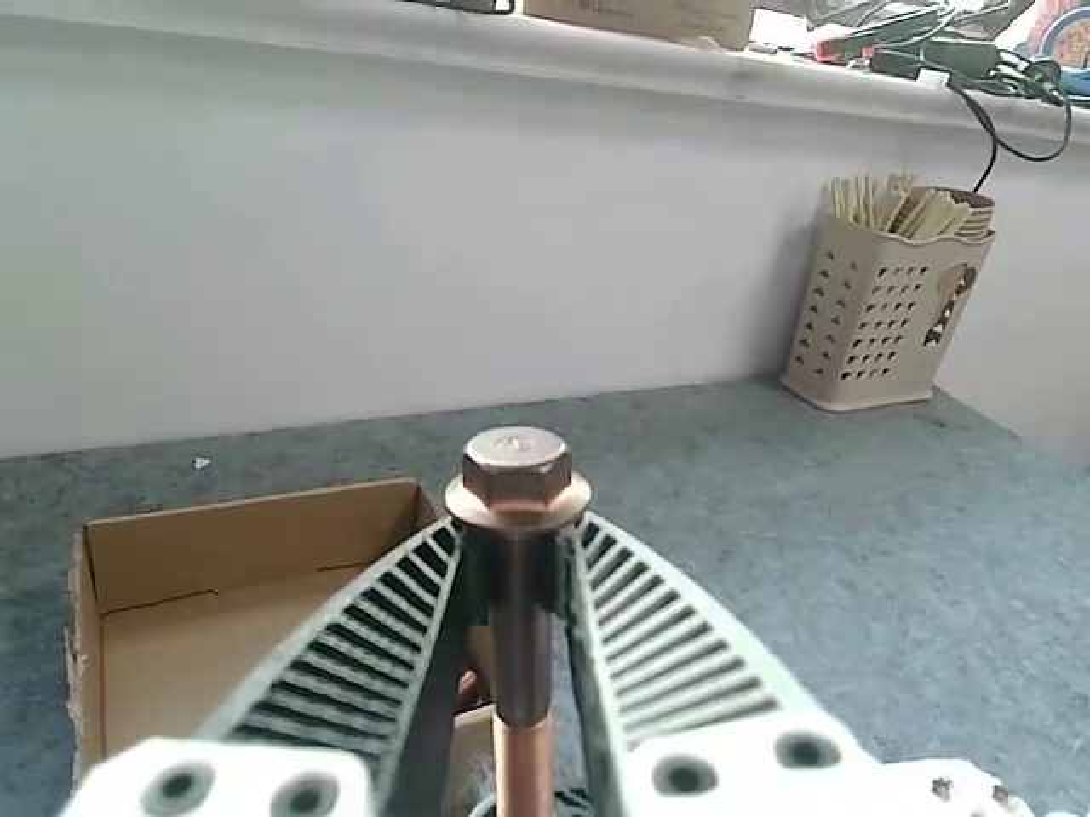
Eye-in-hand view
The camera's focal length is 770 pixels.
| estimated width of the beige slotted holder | 13.8 centimeters |
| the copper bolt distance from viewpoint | 11.3 centimeters |
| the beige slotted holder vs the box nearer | The box |
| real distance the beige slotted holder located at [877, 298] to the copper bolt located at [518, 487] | 57.1 centimeters |
